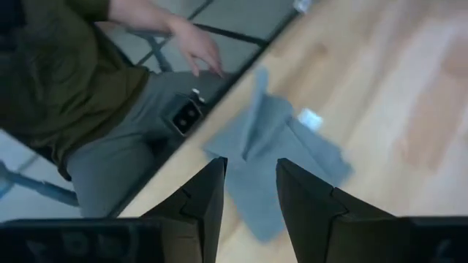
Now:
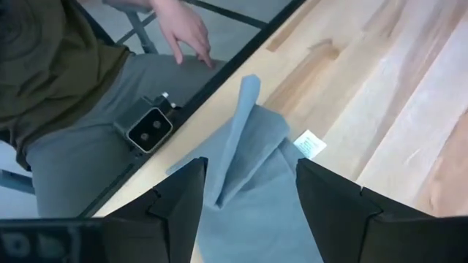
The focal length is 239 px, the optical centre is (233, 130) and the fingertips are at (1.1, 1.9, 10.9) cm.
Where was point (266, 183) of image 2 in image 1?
[277, 149]
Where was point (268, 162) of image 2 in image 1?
[279, 133]
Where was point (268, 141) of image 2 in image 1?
[278, 117]
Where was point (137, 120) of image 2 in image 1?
[177, 110]
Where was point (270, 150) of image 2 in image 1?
[279, 123]
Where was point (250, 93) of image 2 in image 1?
[261, 87]
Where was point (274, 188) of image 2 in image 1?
[284, 151]
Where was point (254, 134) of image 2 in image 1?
[267, 114]
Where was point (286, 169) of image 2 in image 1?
[293, 138]
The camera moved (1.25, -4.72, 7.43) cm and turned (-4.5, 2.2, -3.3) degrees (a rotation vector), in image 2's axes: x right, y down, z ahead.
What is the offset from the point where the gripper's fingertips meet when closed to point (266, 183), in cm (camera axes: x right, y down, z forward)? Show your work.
In image 1: (277, 149)
Lens distortion: small
Corrected for the turn = (277, 149) rotated by (4.5, -2.2, 3.3) degrees = (267, 132)
Parallax in y = 132 - 183 = -51 px
Pixels from centre = 132 - 130 = 2 px
Depth = (focal length · move down - pixels from centre · move ahead) / parallax = (239 · (-4.72) - 2 · 7.43) / (-51) = (-1128.08 - 14.86) / (-51) = -1142.94 / (-51) = 22.4 cm
Right of the camera = (x - centre x) · depth / focal length = (266 - 233) · 22.4 / 239 = 3.1 cm
Down from the camera = (y - centre y) · depth / focal length = (183 - 130) · 22.4 / 239 = 5.0 cm
From the fingertips = (right, down, depth) - fingertips = (3.1, 5.0, 22.4) - (1.1, 1.9, 10.9) = (2.0, 3.1, 11.5) cm
Between the fingers? no
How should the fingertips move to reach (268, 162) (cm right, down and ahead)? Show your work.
In image 1: (279, 133)
Lens distortion: small
Corrected for the turn = (279, 133) rotated by (4.5, -2.2, 3.3) degrees = (270, 117)
Parallax in y = 117 - 162 = -45 px
Pixels from centre = 117 - 130 = -13 px
Depth = (focal length · move down - pixels from centre · move ahead) / parallax = (239 · (-4.72) - (-13) · 7.43) / (-45) = (-1128.08 - (-96.59)) / (-45) = -1031.49 / (-45) = 22.9 cm
Right of the camera = (x - centre x) · depth / focal length = (268 - 233) · 22.9 / 239 = 3.4 cm
Down from the camera = (y - centre y) · depth / focal length = (162 - 130) · 22.9 / 239 = 3.1 cm
From the fingertips = (right, down, depth) - fingertips = (3.4, 3.1, 22.9) - (1.1, 1.9, 10.9) = (2.3, 1.2, 12.0) cm
Between the fingers? no
